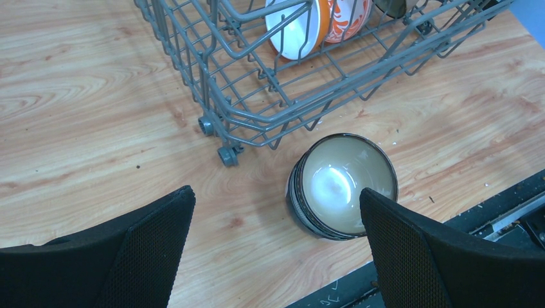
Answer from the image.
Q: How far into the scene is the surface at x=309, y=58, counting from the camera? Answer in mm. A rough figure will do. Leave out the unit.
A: 465
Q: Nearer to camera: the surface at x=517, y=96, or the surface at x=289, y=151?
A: surface at x=289, y=151
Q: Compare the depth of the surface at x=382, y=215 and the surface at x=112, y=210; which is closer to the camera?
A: surface at x=382, y=215
